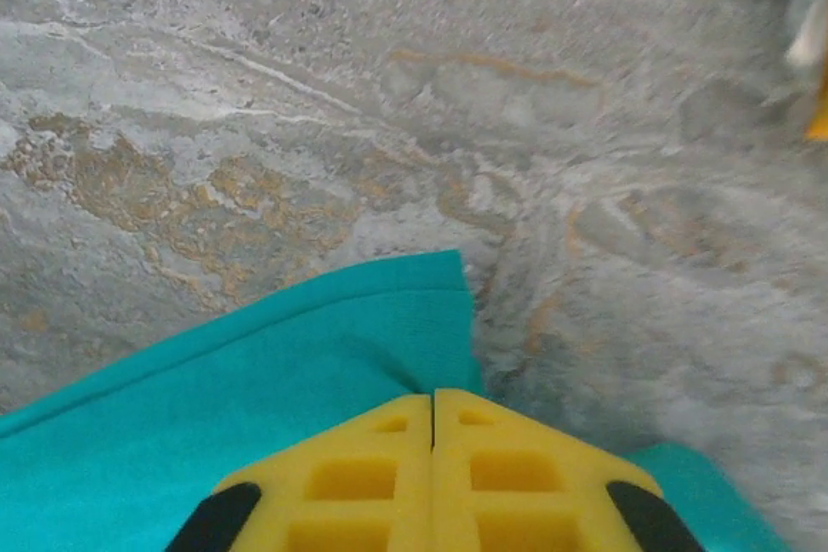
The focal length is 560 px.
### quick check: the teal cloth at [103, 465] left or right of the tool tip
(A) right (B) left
(B)

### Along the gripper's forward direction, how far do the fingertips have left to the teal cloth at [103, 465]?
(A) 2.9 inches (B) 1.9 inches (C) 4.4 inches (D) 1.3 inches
(B)

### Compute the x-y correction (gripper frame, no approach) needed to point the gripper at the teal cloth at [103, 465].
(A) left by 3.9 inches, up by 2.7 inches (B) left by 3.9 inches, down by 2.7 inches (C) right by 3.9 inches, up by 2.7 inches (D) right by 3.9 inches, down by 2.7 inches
(B)

